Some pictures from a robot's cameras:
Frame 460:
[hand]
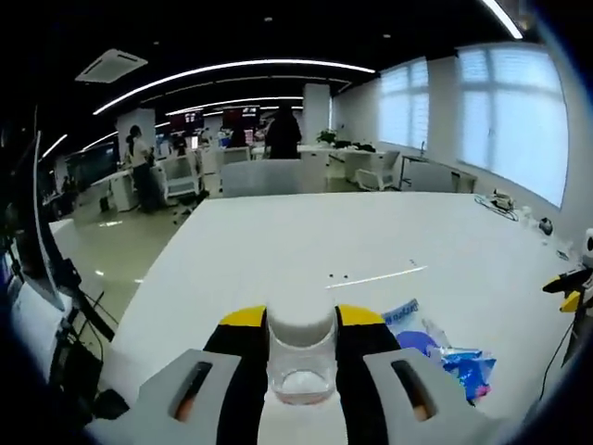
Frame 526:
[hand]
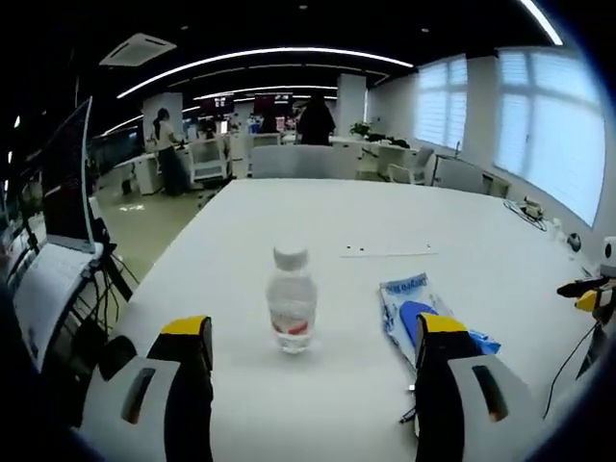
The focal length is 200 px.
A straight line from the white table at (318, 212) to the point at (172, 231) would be 2.07 meters long.
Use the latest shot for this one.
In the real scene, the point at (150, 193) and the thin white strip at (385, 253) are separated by 4.24 meters, point to point.
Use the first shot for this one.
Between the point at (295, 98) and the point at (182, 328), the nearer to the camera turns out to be the point at (182, 328).
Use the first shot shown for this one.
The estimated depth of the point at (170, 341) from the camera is 0.24 meters.
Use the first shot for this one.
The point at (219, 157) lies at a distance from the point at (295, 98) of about 3.93 meters.
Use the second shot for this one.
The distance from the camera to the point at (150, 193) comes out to 2.96 meters.
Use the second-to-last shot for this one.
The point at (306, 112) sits 5.05 meters from the camera.
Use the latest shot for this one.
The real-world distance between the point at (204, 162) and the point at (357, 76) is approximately 4.87 meters.
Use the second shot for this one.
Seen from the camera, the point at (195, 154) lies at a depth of 2.21 meters.
